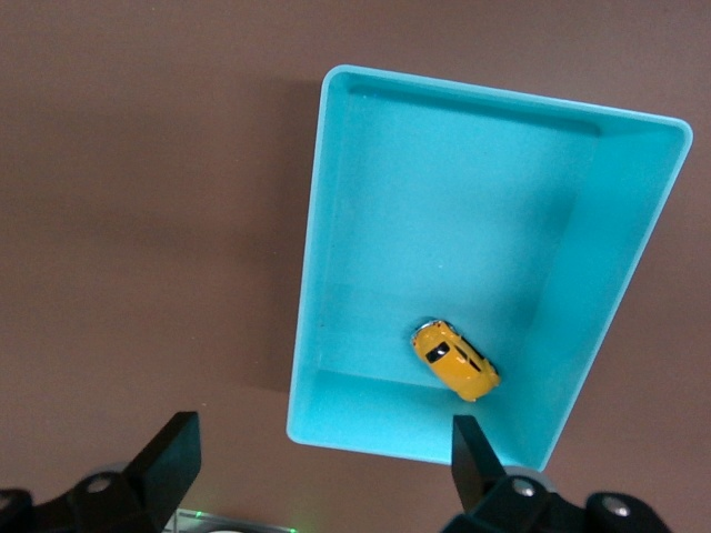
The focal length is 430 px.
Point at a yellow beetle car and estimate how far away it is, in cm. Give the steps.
Position in the image: (440, 347)
Endpoints: (420, 327), (487, 392)
Apparent size = sqrt((487 - 420)**2 + (392 - 327)**2) = 93 px
True size ~ 9.8 cm
Depth = focal length * true size / apparent size = 430 * 9.8 / 93 = 45.3 cm
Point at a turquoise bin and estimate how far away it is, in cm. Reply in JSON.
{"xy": [494, 211], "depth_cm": 40.1}
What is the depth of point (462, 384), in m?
0.44
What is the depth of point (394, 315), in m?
0.45
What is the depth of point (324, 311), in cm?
45.0
